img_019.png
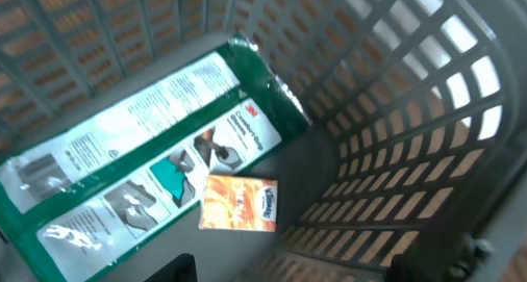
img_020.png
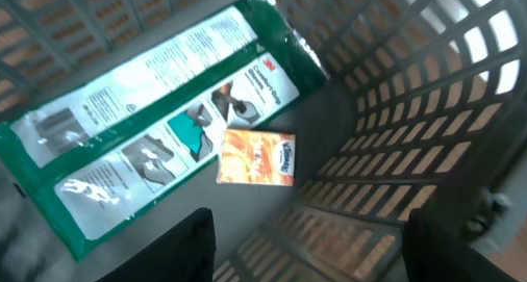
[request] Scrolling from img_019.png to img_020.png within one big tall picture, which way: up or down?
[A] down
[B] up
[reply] [A]
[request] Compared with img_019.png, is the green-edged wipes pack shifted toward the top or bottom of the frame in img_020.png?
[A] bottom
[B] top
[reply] [B]
